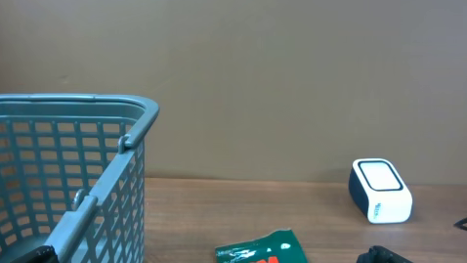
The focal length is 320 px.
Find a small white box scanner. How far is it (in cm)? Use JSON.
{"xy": [379, 190], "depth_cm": 62.4}
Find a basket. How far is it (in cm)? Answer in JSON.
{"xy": [10, 155], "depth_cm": 50.4}
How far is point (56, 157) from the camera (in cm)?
51.8
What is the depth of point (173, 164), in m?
0.789
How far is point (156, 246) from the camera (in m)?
0.576
